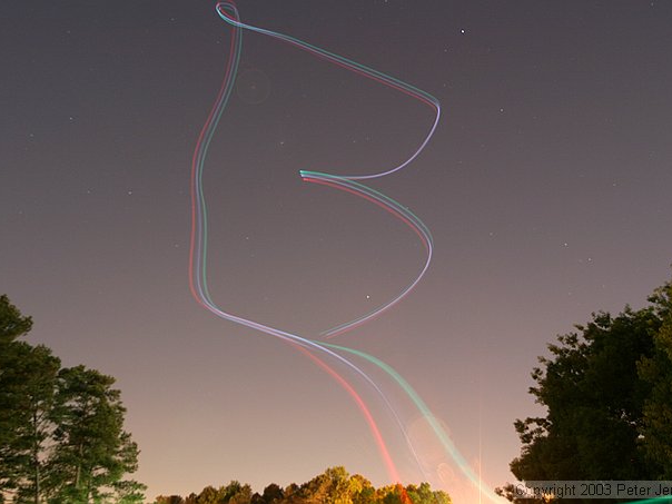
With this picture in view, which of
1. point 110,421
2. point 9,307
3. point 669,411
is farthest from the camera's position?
point 110,421

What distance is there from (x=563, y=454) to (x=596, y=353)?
5.91 m

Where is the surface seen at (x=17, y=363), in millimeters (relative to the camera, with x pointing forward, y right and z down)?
(30706, -17769, 6197)

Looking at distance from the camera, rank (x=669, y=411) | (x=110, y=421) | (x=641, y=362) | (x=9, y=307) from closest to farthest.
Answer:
1. (x=669, y=411)
2. (x=641, y=362)
3. (x=9, y=307)
4. (x=110, y=421)

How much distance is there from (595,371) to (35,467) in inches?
1392

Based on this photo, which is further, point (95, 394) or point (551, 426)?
point (95, 394)

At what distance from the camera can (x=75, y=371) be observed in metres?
42.0

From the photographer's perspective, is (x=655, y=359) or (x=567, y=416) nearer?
(x=655, y=359)

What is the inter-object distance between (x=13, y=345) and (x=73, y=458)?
36.8 ft

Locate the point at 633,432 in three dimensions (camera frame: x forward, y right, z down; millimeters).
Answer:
(25993, 13946, 8443)

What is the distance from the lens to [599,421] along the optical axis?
25.7 m

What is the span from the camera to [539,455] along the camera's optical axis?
30.7 m

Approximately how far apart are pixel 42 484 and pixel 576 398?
34251mm

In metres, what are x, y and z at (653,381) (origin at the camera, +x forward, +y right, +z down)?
(22.05, 12.62, 5.13)

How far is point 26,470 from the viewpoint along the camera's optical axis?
36.1m

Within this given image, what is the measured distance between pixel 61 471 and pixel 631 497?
35.3 metres

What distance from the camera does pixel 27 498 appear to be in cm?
3572

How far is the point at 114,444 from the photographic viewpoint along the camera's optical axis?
4190 centimetres

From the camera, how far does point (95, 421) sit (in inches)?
1614

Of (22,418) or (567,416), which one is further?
(22,418)

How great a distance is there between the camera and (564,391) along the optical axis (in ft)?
95.9

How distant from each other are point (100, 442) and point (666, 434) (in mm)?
36438

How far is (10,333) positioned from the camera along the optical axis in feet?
102
